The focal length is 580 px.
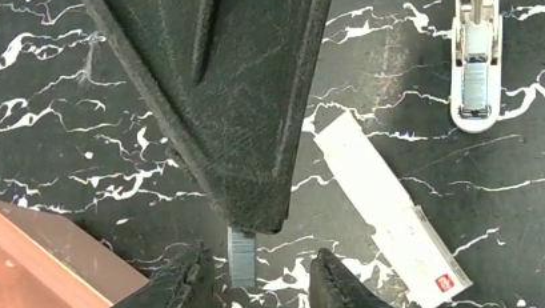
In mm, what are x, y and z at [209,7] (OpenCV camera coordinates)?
(-12, -29, 115)

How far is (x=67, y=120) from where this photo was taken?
0.448 meters

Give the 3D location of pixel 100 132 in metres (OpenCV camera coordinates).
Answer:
(-0.130, -0.016, 0.435)

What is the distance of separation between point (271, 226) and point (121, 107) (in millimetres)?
331

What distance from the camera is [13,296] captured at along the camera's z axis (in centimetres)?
26.4

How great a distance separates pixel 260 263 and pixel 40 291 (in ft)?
0.471

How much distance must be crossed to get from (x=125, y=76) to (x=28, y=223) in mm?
138

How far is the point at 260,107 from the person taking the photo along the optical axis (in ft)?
0.391

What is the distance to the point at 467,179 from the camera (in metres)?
0.340

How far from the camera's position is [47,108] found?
456mm

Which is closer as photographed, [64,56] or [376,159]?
[376,159]

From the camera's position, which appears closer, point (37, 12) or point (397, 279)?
point (397, 279)

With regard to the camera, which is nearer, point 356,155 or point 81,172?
point 356,155

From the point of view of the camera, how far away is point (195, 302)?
0.109 meters

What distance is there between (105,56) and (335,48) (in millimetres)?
179

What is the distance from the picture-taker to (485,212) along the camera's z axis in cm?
33.4

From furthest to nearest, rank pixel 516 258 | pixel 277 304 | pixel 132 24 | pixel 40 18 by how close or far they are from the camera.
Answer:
pixel 40 18, pixel 277 304, pixel 516 258, pixel 132 24

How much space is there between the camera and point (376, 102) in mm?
366

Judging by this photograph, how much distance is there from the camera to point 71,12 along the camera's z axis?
462 millimetres

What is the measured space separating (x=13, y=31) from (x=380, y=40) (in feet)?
1.000

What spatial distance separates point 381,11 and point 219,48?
279 mm

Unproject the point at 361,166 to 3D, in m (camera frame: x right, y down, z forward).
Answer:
(0.054, 0.008, 0.348)

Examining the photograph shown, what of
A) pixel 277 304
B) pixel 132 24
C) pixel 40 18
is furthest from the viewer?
pixel 40 18
